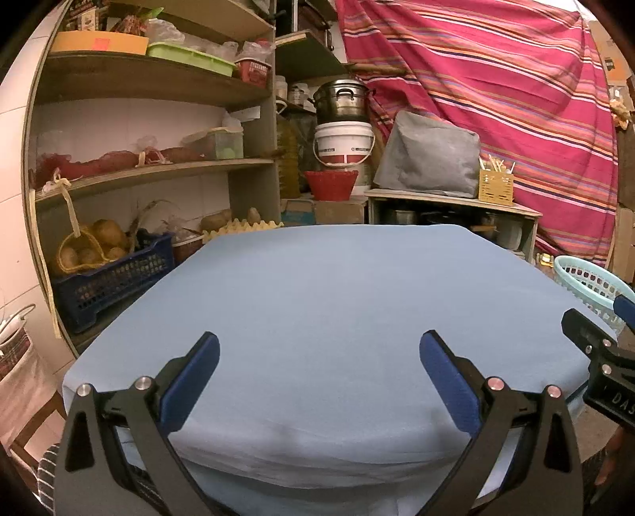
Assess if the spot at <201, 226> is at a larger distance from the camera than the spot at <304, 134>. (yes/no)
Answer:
no
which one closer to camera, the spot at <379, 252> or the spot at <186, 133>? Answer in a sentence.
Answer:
In the comparison between the spot at <379, 252> and the spot at <186, 133>, the closer to the camera is the spot at <379, 252>.
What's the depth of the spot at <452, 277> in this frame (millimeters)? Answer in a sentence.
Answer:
From where the picture was taken, the spot at <452, 277> is about 352 millimeters away.
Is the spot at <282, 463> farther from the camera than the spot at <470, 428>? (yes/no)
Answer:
yes
